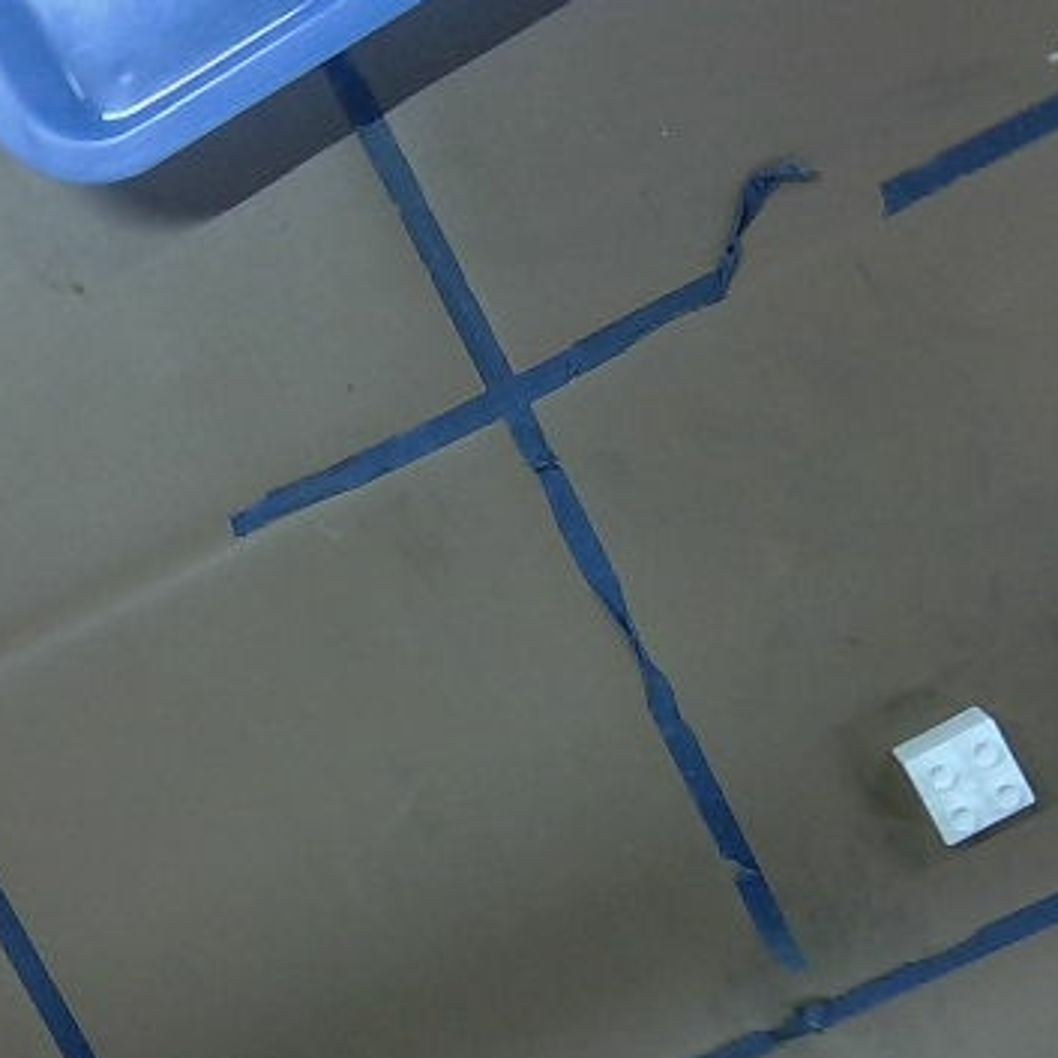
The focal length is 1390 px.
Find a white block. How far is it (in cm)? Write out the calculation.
Location: (963, 765)
Edge pixels: (939, 727), (990, 825)
Apparent size = √((990 − 939)² + (825 − 727)²) = 110 px
True size ≈ 3.6 cm
Depth = focal length × true size ÷ apparent size = 1390 × 3.6 ÷ 110 = 45.5 cm
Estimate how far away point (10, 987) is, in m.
0.489
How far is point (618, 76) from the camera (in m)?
0.439
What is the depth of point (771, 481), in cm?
45.5
